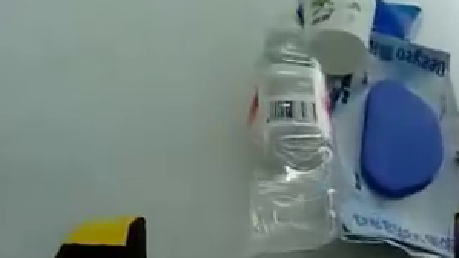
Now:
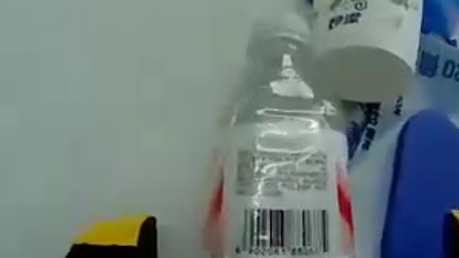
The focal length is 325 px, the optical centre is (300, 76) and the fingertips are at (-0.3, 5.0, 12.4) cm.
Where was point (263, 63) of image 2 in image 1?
[275, 45]
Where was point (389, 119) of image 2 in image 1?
[359, 85]
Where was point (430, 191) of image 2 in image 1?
[394, 130]
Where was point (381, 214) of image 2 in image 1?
[358, 142]
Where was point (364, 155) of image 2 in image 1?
[343, 107]
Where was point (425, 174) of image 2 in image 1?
[389, 119]
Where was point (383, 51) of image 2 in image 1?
[343, 31]
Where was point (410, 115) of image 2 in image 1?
[374, 83]
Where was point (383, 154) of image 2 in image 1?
[356, 106]
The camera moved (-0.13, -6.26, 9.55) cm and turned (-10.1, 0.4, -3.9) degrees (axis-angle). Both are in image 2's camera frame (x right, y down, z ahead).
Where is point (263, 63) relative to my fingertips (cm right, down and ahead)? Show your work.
Same point in image 1: (275, 45)
Lens distortion: small
Corrected for the turn = (275, 45) rotated by (10.1, -0.4, 3.9) degrees = (276, -16)
Shift in y = -16 - 63 = -79 px
Pixels from centre = -16 - 76 = -92 px
Depth = (focal length * move down - pixels from centre * move ahead) / shift = (325 * (-6.26) - (-92) * 9.55) / (-79) = (-2034.5 - (-878.6)) / (-79) = -1155.9 / (-79) = 14.6 cm
Right of the camera = (x - centre x) * depth / focal length = (263 - 300) * 14.6 / 325 = -1.7 cm
Down from the camera = (y - centre y) * depth / focal length = (63 - 76) * 14.6 / 325 = -0.6 cm
Offset = (right, down, depth) - fingertips = (-1.7, -0.6, 14.6) - (-0.3, 5.0, 12.4) = (-1.4, -5.6, 2.2) cm
Between the fingers? no
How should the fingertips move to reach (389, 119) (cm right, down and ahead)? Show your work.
Same point in image 1: (359, 85)
Lens distortion: small
Corrected for the turn = (359, 85) rotated by (10.1, -0.4, 3.9) degrees = (358, 31)
Shift in y = 31 - 119 = -88 px
Pixels from centre = 31 - 76 = -45 px
Depth = (focal length * move down - pixels from centre * move ahead) / shift = (325 * (-6.26) - (-45) * 9.55) / (-88) = (-2034.5 - (-429.75)) / (-88) = -1604.75 / (-88) = 18.2 cm
Right of the camera ≈ 5.2 cm
Down from the camera ≈ 2.5 cm
Offset = (right, down, depth) - fingertips = (5.2, 2.5, 18.2) - (-0.3, 5.0, 12.4) = (5.5, -2.5, 5.8) cm
Between the fingers? no
